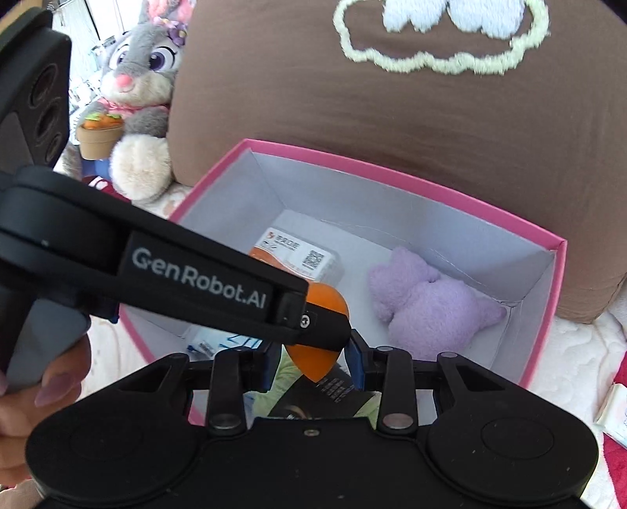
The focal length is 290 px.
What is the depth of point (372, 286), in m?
0.240
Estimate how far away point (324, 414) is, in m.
0.159
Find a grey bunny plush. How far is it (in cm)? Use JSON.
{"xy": [140, 71], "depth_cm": 34.2}
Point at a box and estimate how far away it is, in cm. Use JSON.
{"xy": [356, 209], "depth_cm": 25.5}
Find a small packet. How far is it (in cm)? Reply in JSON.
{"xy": [281, 249], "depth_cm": 27.8}
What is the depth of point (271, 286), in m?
0.077
